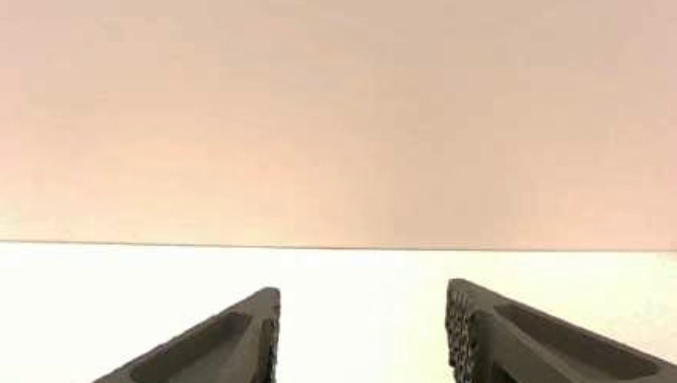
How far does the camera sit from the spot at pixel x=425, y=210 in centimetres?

About 58.4 centimetres

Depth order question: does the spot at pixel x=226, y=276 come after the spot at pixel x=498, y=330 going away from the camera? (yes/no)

Yes

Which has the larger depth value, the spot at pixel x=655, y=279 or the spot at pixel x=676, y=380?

The spot at pixel x=655, y=279

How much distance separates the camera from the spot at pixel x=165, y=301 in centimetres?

About 56.9 centimetres

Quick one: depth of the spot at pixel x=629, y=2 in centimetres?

About 46.6 centimetres

